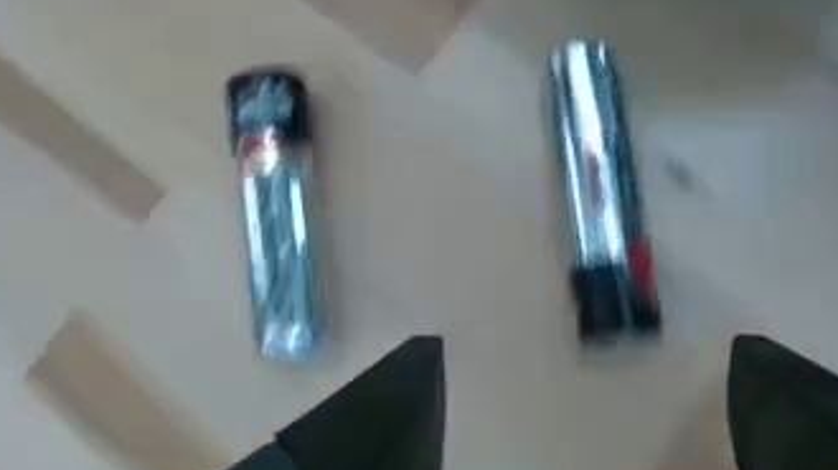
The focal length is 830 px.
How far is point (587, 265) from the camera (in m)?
0.138
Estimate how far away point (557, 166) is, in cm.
15.1
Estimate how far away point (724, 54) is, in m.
0.151
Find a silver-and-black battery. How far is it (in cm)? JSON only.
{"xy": [610, 270], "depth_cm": 13.7}
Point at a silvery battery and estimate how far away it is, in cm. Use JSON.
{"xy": [267, 97], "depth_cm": 14.7}
